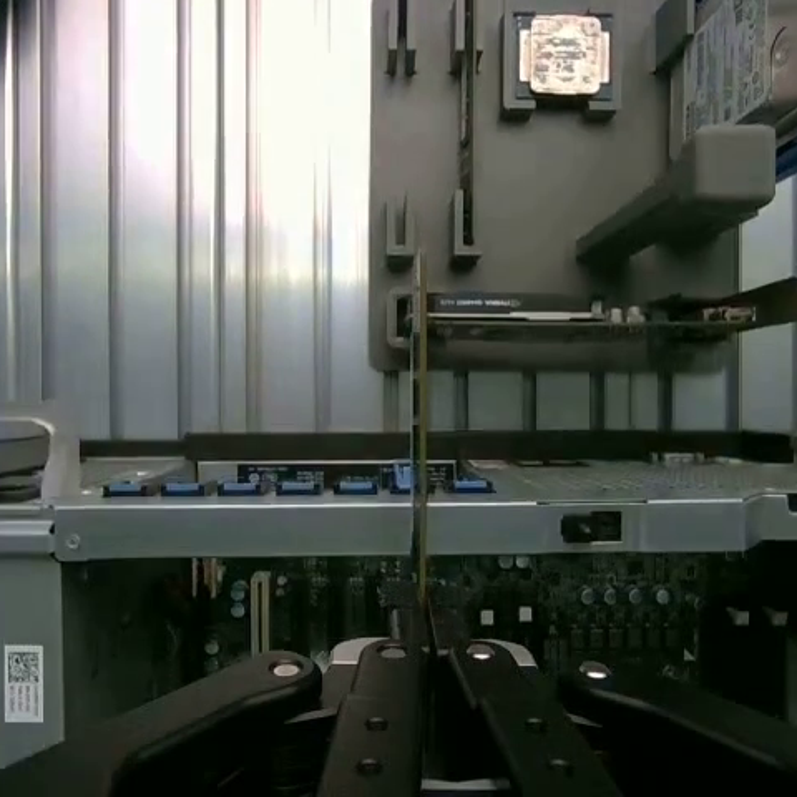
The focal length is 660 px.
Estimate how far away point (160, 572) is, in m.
0.310
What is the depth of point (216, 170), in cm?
37.4
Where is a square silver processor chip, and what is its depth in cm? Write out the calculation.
Location: (567, 48)
Endpoints: (523, 55), (608, 55)
Apparent size = 608 - 523 = 85 px
True size ~ 4.7 cm
Distance = focal length * true size / apparent size = 660 * 4.7 / 85 = 36.5 cm
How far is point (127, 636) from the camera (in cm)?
27.3
